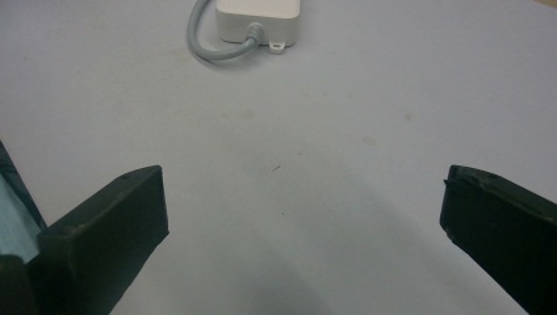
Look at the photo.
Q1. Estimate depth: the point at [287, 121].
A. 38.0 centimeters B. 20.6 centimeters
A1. B

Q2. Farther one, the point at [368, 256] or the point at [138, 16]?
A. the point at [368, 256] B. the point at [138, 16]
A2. B

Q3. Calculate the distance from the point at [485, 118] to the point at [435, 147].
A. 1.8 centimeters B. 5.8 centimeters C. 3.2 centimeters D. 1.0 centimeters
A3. B

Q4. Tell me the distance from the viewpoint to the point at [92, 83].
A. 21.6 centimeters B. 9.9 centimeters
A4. A

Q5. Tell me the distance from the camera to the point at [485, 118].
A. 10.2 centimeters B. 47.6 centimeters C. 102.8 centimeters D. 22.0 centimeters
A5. D

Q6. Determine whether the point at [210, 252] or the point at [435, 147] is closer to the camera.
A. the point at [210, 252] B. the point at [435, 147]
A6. A

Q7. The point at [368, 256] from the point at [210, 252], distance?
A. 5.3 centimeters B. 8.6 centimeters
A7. B

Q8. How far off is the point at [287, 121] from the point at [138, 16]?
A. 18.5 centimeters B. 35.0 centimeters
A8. A

